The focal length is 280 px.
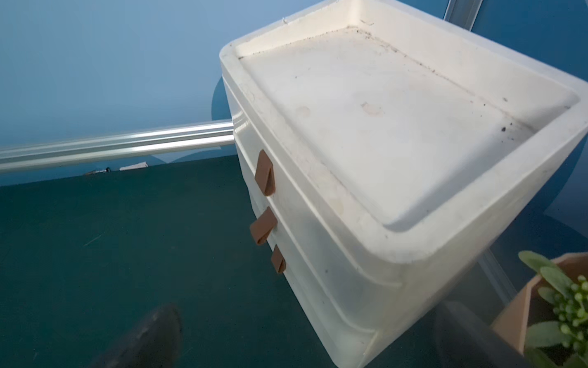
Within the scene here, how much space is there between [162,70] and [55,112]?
0.632 ft

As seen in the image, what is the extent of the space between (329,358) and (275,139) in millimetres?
271

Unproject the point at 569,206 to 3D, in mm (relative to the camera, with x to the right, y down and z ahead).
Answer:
(325, 24, 317)

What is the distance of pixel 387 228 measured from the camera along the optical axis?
0.16m

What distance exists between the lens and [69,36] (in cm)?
37.9

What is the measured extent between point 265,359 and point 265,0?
1.422 feet

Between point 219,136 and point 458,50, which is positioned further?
point 219,136

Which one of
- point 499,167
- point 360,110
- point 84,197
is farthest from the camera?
point 84,197

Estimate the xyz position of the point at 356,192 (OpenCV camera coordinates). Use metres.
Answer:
(0.041, 0.005, 0.181)

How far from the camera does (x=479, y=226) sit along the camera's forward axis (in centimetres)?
16.6

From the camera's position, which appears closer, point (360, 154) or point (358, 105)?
point (360, 154)

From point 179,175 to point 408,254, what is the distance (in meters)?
0.49

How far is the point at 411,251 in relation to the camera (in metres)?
0.14

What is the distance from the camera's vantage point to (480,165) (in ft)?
0.62

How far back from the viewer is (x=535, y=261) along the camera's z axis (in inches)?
8.09

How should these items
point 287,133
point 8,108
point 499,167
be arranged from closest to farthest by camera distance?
point 499,167, point 287,133, point 8,108

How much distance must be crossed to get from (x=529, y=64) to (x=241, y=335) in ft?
1.28

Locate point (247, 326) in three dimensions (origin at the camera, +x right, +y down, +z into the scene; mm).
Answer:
(-59, 169, 369)

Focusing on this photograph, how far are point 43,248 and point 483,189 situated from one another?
0.58 m

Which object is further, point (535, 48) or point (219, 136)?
point (219, 136)

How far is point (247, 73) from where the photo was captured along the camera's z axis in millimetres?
247

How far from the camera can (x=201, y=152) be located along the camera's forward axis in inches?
22.03

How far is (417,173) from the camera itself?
0.617 ft
